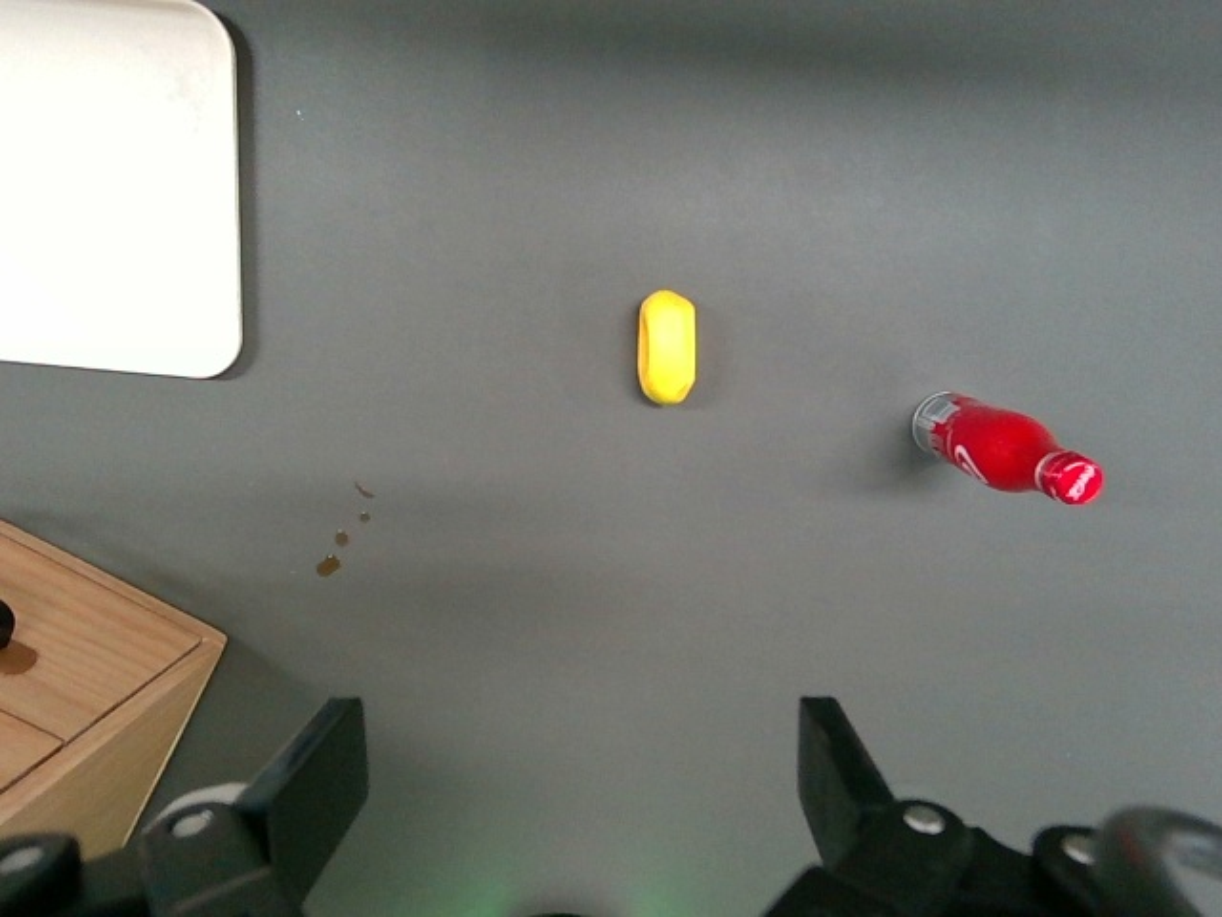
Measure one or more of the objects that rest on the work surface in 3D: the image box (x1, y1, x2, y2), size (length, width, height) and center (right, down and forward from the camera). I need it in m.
red soda bottle: [913, 392, 1104, 504], [0.043, 0.042, 0.180], [0.249, -0.011, 0.487] m

